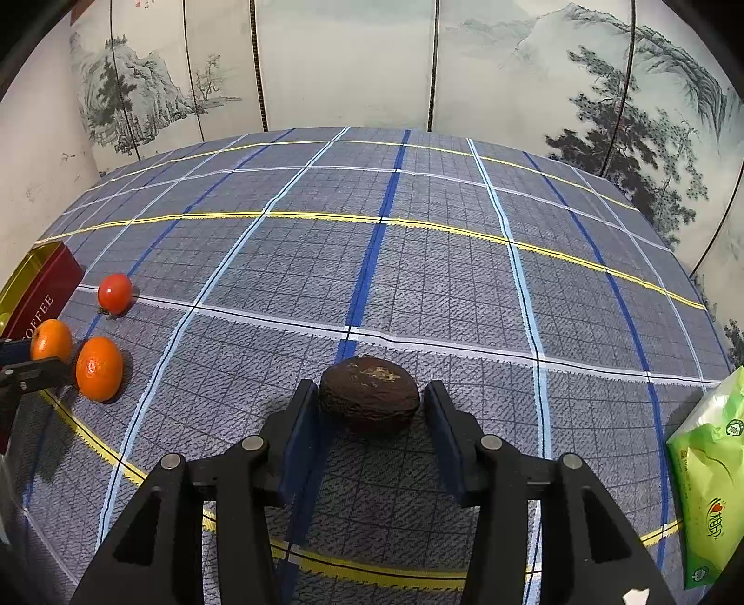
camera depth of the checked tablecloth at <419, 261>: 0.184 m
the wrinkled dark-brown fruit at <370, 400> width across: 0.037 m
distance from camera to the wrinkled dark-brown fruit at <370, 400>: 0.102 m
